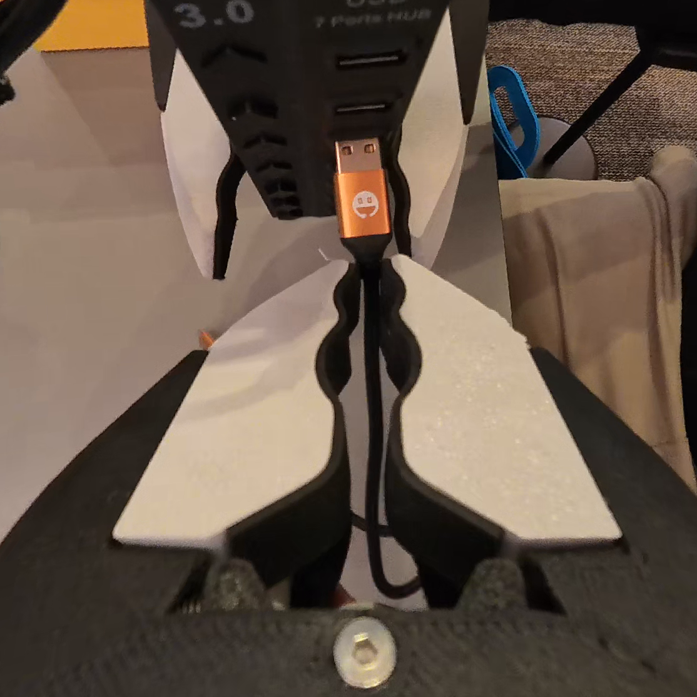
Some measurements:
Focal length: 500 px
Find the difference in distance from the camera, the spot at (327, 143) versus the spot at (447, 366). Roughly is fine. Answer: approximately 3 cm
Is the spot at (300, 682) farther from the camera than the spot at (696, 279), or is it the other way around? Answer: the spot at (696, 279)
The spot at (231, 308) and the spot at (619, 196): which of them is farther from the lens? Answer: the spot at (619, 196)
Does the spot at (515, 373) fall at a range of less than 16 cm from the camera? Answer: yes
